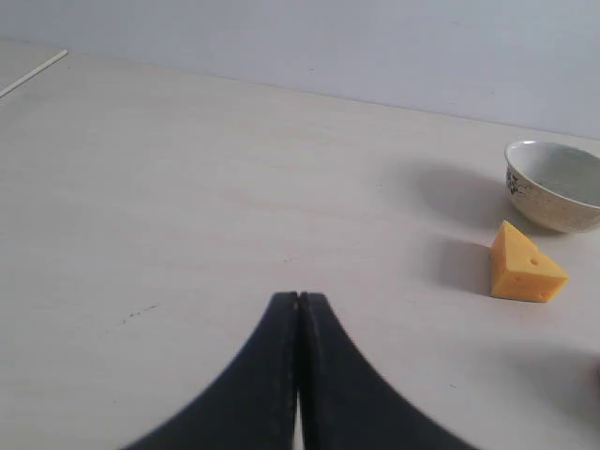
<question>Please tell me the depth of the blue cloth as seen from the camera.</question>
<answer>can't see any blue cloth</answer>
